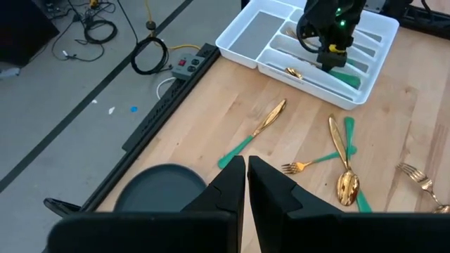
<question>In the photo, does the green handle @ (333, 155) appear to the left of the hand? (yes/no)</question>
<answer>No</answer>
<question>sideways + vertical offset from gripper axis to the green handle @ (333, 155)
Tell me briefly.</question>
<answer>Move the gripper 21.7 cm right and 16.5 cm down.</answer>
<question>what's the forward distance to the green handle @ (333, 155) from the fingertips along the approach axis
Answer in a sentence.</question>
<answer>In the gripper's forward direction, the gap from the tips to the green handle @ (333, 155) measures 34.1 cm.</answer>
